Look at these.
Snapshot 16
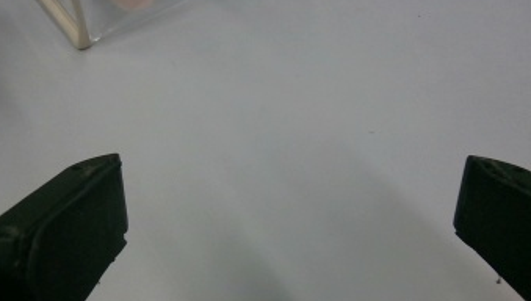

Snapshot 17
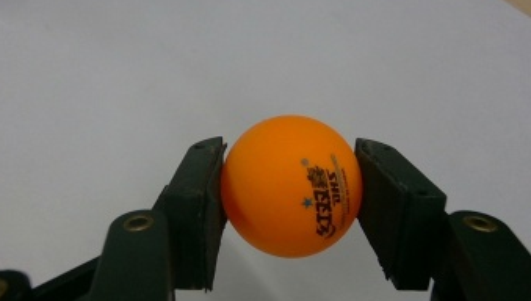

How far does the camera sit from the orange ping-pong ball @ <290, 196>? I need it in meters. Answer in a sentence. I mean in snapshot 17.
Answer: The picture puts the orange ping-pong ball @ <290, 196> at a depth of 0.073 m.
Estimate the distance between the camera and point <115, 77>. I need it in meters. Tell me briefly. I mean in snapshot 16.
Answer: The range from the camera to point <115, 77> is 0.240 m.
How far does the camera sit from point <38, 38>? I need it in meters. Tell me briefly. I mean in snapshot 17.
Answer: The range from the camera to point <38, 38> is 0.202 m.
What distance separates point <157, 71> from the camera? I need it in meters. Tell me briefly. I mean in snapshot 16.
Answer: From the lens, point <157, 71> is about 0.244 m away.
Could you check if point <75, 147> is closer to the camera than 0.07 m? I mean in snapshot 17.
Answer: nope
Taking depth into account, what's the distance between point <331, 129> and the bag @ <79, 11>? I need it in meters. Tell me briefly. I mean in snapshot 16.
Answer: Between point <331, 129> and the bag @ <79, 11>, the distance is 0.193 m.
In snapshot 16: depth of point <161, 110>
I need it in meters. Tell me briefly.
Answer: The depth of point <161, 110> is 0.224 m.
